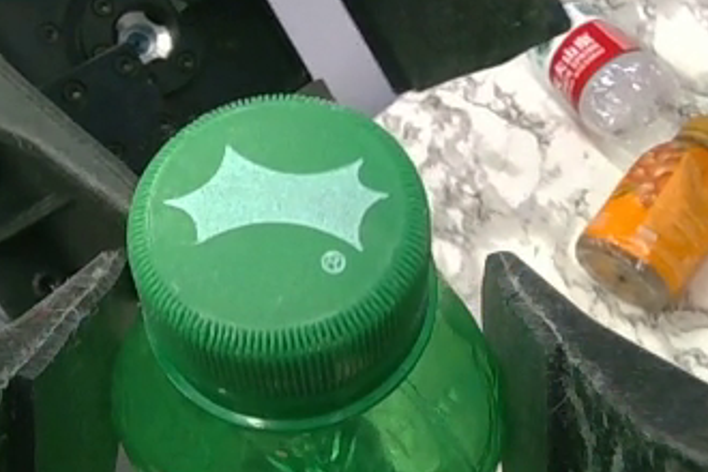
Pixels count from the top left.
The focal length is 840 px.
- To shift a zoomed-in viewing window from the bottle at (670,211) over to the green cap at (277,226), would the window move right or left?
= left
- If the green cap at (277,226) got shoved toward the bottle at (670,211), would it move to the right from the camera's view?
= yes
